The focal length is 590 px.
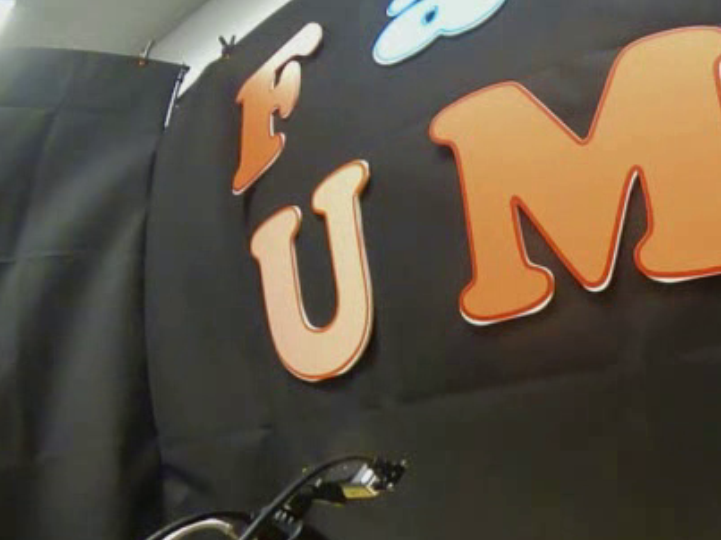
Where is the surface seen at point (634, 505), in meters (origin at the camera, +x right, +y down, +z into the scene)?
(0.265, 0.267, 0.478)

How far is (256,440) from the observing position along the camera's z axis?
95.1cm

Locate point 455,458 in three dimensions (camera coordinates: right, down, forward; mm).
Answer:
(108, 253, 646)

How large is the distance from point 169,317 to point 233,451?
1.051 ft

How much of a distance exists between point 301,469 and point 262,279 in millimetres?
348

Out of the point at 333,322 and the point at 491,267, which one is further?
the point at 333,322

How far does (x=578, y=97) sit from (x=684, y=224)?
0.212 m

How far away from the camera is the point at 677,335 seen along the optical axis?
0.463m

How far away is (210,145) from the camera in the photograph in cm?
118.8

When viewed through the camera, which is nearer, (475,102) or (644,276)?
(644,276)

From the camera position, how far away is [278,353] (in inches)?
36.22

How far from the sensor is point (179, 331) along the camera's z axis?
42.12 inches

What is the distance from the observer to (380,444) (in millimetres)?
741

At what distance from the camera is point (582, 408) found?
1.735 feet

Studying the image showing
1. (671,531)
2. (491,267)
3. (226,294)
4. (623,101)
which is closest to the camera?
(671,531)

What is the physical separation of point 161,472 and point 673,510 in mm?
924

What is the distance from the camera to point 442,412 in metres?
0.661

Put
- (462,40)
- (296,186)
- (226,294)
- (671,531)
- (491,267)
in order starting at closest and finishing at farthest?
(671,531)
(491,267)
(462,40)
(296,186)
(226,294)

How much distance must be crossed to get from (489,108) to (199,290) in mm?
650

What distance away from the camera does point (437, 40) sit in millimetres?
781

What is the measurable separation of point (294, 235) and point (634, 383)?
59.4cm

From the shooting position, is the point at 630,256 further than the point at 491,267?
No

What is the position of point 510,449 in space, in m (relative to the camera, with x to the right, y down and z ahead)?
(0.162, 0.225, 0.589)
